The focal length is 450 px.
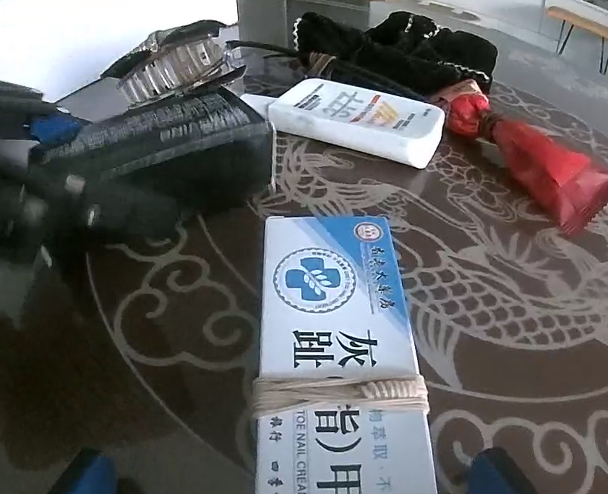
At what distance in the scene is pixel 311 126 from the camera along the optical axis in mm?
177

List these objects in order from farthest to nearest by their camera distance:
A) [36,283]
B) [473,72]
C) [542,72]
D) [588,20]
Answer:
[588,20] > [542,72] > [473,72] > [36,283]

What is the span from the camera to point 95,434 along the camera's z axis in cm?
9.1

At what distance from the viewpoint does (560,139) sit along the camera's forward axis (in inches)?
7.92

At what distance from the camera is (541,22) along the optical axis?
2.052m

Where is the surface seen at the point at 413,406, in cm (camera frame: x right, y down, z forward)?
(2.3, 3.2, 8.5)

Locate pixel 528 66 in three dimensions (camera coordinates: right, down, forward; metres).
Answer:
(0.170, -0.146, 0.293)

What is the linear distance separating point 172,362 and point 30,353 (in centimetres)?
4.6

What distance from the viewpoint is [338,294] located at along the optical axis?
108mm

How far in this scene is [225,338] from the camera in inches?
4.37

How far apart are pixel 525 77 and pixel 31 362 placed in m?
0.324

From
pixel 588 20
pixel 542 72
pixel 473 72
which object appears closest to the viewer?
pixel 473 72

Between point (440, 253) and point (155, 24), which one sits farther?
point (155, 24)

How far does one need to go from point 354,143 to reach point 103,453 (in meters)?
0.139

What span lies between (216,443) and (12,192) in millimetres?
91

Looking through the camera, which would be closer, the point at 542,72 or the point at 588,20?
the point at 542,72

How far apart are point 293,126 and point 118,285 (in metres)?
0.096

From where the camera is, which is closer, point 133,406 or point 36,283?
point 133,406

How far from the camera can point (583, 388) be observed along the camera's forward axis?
0.098 metres

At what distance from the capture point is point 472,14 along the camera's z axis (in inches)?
90.79

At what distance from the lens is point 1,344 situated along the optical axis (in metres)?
0.110

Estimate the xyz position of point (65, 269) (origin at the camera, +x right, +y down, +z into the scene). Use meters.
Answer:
(-0.078, 0.005, 0.132)

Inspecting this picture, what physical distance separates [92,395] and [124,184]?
6.1 centimetres
